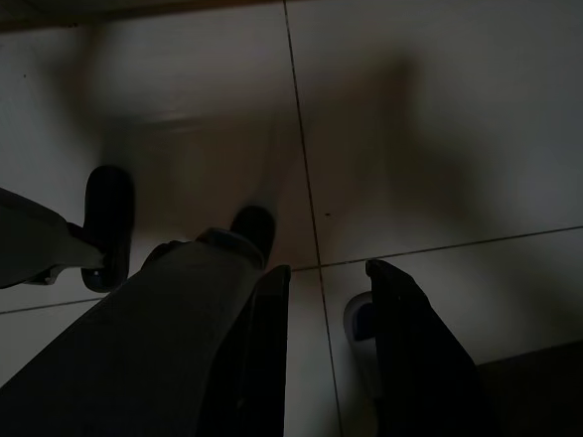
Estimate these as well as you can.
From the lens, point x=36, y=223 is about 16.5 in away.
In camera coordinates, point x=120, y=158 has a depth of 25.0 in.
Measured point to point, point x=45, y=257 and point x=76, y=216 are 8.4 in apart.
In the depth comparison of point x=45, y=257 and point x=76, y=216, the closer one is point x=45, y=257.
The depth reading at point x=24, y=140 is 24.6 in.
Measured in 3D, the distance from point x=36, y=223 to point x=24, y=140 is 11.2 in.
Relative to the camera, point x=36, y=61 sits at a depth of 24.1 in.
